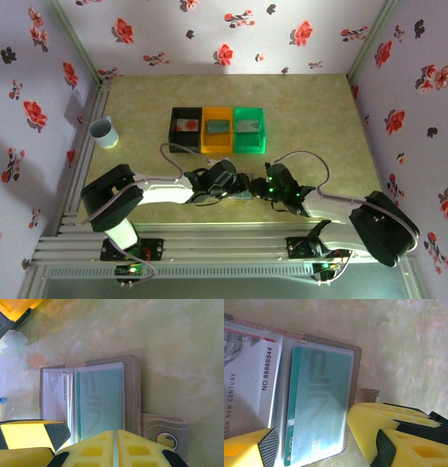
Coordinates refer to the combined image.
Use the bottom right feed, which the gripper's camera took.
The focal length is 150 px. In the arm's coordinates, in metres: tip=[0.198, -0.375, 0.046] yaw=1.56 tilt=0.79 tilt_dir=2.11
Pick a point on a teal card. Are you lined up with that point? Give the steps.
Teal card: pixel (318, 403)
Going straight down, the gripper lands at: (308, 416)
Error right in the picture ~ 0.009 m
Error up in the picture ~ 0.008 m
Picture right, in the arm's axes = (cos(yaw), sin(yaw)) = (cos(1.56), sin(1.56)) = (0.011, 1.000)
Picture up, in the arm's axes = (-sin(yaw), cos(yaw)) = (-1.000, 0.011)
Move = error right * picture right + error up * picture up = 0.009 * (0.011, 1.000) + 0.008 * (-1.000, 0.011) = (-0.008, 0.009) m
Target = tip + move = (0.198, -0.375) + (-0.008, 0.009) = (0.190, -0.366) m
Distance to move = sqrt((-0.008)**2 + 0.009**2) = 0.012 m
Lined up (within 0.02 m)? 0.012 < 0.02, so yes
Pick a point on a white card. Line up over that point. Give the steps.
White card: pixel (238, 384)
Going straight down, the gripper lands at: (308, 416)
Error right in the picture ~ -0.045 m
Error up in the picture ~ 0.029 m
Picture right, in the arm's axes = (cos(yaw), sin(yaw)) = (cos(1.56), sin(1.56)) = (0.011, 1.000)
Picture up, in the arm's axes = (-sin(yaw), cos(yaw)) = (-1.000, 0.011)
Move = error right * picture right + error up * picture up = -0.045 * (0.011, 1.000) + 0.029 * (-1.000, 0.011) = (-0.029, -0.045) m
Target = tip + move = (0.198, -0.375) + (-0.029, -0.045) = (0.169, -0.420) m
Distance to move = sqrt((-0.029)**2 + (-0.045)**2) = 0.054 m
Already lined up (within 0.02 m)? 0.054 >= 0.02, so no
